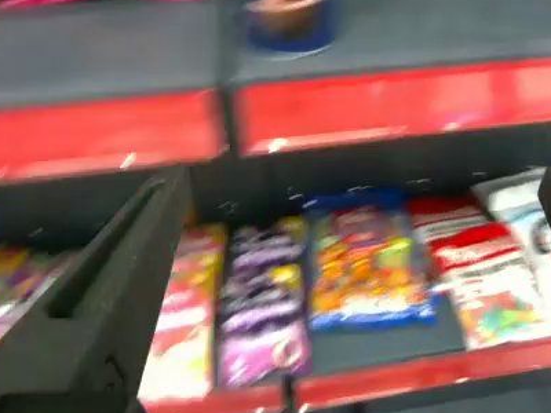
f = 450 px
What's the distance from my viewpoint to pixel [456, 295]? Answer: Along the camera's viewing axis, pixel [456, 295] is 0.59 meters out.
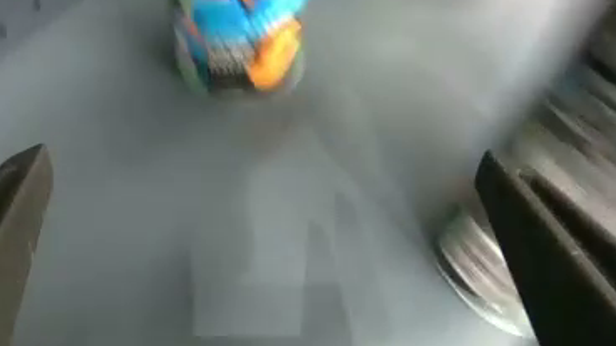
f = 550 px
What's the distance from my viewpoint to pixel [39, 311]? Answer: Along the camera's viewing axis, pixel [39, 311] is 0.22 meters out.
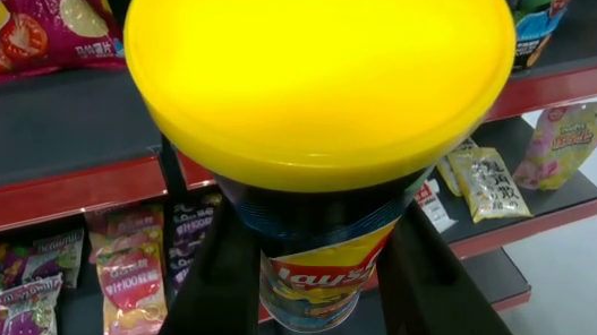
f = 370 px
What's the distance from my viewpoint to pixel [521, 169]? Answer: Along the camera's viewing axis, pixel [521, 169] is 0.84 meters out.
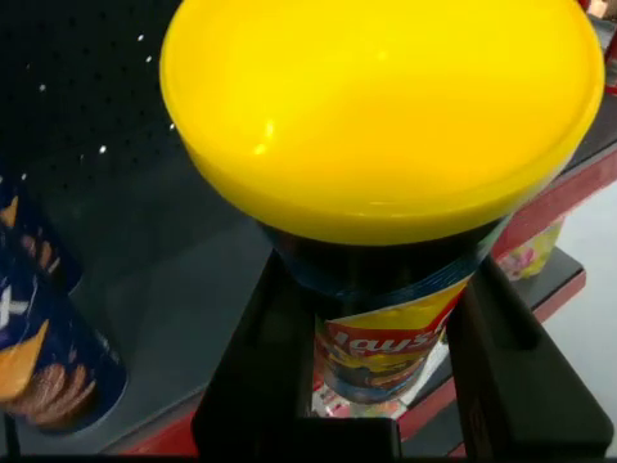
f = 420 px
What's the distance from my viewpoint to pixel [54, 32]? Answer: Along the camera's viewing axis, pixel [54, 32] is 0.40 meters out.
